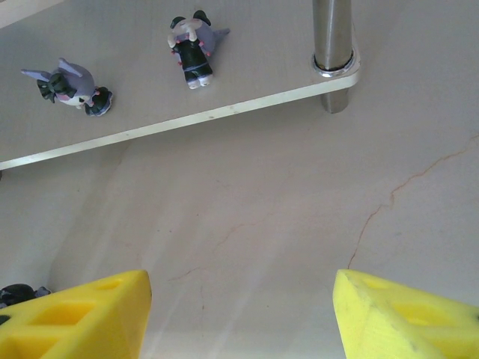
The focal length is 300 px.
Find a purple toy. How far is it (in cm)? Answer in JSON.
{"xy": [70, 84], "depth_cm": 23.6}
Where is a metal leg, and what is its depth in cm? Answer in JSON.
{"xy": [331, 14], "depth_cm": 17.1}
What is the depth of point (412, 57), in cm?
26.3
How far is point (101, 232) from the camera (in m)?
0.327
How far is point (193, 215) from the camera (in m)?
0.295
